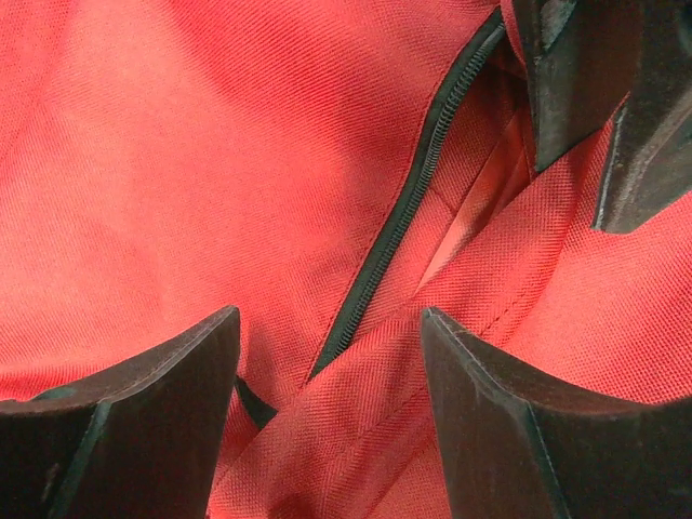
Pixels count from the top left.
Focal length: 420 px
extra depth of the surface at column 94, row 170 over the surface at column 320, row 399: 0.03 m.
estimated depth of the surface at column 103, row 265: 0.18 m.
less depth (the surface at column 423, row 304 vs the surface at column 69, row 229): The surface at column 423, row 304.
